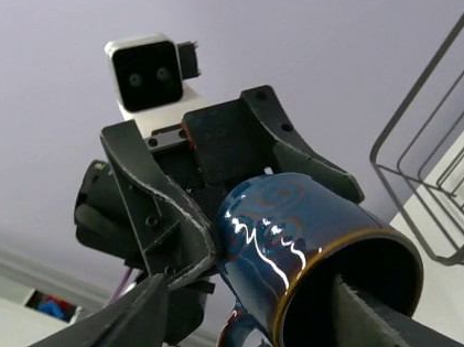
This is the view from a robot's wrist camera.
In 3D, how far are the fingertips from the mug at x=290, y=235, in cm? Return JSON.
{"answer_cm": 2.0}
